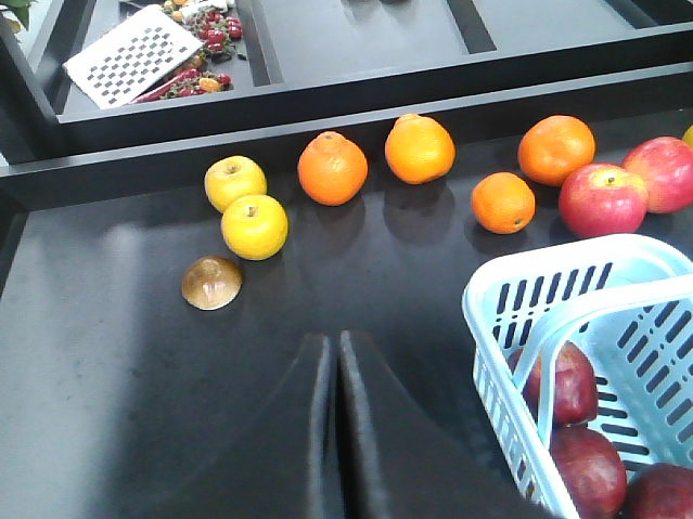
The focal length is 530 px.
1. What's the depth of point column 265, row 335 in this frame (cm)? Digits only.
61
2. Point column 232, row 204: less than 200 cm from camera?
Yep.
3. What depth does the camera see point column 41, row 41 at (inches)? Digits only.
37
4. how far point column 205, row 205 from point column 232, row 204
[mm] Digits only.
107
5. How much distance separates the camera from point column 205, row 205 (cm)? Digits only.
75
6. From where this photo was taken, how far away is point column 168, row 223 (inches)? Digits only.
29
